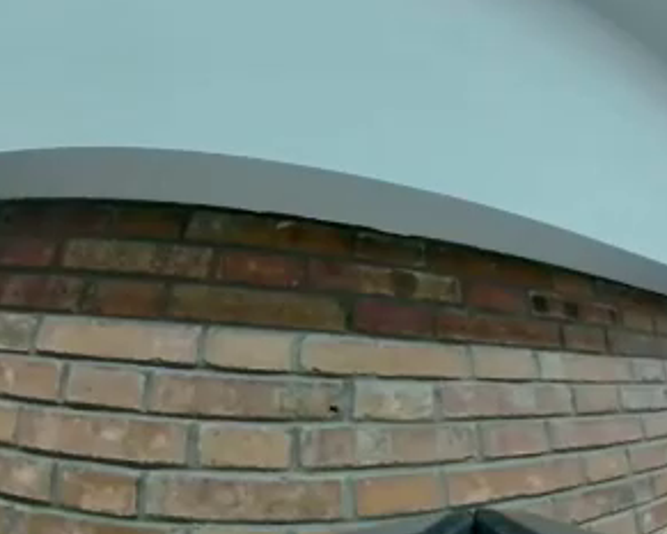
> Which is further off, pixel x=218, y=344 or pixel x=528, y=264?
Pixel x=528, y=264, by depth.
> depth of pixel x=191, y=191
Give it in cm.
Depth: 45.4 centimeters.
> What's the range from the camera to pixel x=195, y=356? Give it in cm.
Somewhere near 42.6 centimeters.
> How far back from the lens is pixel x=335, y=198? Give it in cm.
Somewhere near 44.3 centimeters.
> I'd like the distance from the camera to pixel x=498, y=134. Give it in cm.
Estimated at 49.2 centimeters.
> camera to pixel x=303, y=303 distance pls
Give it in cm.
It's roughly 47.0 centimeters from the lens.
